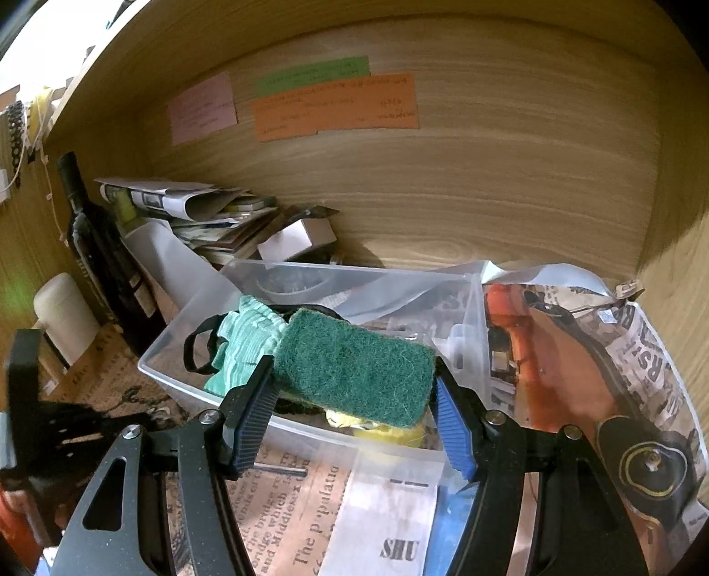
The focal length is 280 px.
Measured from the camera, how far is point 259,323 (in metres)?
0.18

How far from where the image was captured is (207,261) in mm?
299

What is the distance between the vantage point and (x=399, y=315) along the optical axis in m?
0.30

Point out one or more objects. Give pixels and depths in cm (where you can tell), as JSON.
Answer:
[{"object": "orange printed bag", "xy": [585, 370], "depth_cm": 20.5}, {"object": "white jar", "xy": [67, 316]}, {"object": "clear plastic bin", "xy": [185, 352]}, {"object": "dark wine bottle", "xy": [99, 247]}, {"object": "mint-green cloth", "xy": [249, 343], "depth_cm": 17.3}]

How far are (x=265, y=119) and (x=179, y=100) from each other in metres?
0.18

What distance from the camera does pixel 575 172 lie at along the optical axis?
0.22m

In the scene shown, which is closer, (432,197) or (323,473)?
(323,473)

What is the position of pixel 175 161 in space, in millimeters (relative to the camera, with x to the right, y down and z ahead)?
(-307, -220, 376)

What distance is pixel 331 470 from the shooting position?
0.17 metres

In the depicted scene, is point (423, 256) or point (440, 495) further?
point (423, 256)

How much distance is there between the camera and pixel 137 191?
10.28 inches

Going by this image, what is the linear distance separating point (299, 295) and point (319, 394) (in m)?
0.22

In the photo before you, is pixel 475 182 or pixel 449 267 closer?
pixel 475 182

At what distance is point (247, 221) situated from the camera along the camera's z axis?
0.29 meters

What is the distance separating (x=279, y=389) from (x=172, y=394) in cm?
15.9

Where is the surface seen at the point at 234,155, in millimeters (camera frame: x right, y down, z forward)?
(-171, -191, 346)

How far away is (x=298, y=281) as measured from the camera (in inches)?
12.12

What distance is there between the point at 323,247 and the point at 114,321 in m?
0.29
